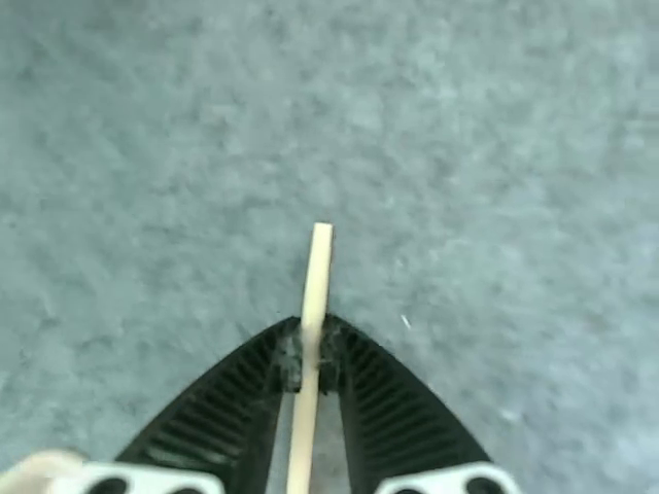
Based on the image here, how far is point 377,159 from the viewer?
3.78 inches

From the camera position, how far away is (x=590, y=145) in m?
0.090

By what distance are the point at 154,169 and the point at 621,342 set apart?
4.18 inches

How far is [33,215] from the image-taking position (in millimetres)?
109

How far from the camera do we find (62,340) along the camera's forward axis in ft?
0.377

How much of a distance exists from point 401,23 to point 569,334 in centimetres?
7.2

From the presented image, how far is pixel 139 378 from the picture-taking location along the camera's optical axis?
0.375 feet

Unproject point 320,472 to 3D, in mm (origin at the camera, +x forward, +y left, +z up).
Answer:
(110, 5, -53)

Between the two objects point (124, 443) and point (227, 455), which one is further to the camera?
point (124, 443)

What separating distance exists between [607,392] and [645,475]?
2.2cm

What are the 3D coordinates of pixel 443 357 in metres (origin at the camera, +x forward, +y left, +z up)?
(0.102, -0.023, -0.024)

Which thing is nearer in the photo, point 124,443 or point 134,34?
point 134,34

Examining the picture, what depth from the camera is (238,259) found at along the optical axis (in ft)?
0.343

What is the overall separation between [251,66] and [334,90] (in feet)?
0.058

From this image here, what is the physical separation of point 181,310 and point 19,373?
0.162ft

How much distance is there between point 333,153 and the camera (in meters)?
0.097

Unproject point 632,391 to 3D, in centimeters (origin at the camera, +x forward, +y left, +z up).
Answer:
(9.8, -6.2, -3.0)

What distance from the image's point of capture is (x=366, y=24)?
0.091m

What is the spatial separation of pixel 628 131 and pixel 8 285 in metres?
0.142

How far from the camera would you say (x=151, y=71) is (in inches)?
3.88

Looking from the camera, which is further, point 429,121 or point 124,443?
point 124,443
